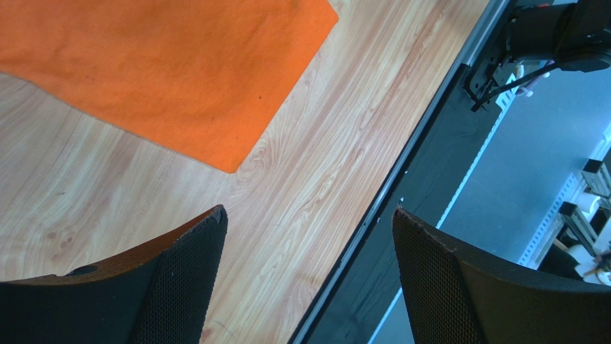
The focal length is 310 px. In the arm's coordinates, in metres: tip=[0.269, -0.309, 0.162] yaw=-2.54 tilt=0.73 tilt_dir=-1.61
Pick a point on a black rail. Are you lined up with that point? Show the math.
Black rail: pixel (401, 187)
Spot straight below the gripper: (229, 150)
Error right in the image ~ 0.224 m
Error up in the image ~ -0.075 m
Image right, in the arm's axes = (cos(yaw), sin(yaw)) = (cos(-2.54), sin(-2.54)) = (-0.824, -0.566)
Image up, in the arm's axes = (-sin(yaw), cos(yaw)) = (0.566, -0.824)
Move = error right * image right + error up * image up = 0.224 * (-0.824, -0.566) + (-0.075) * (0.566, -0.824) = (-0.227, -0.065) m
New position = tip + move = (0.269, -0.309) + (-0.227, -0.065) = (0.042, -0.374) m
Length of the move = sqrt((-0.227)**2 + (-0.065)**2) = 0.236 m
Lined up (within 0.02 m)? 0.236 >= 0.02, so no
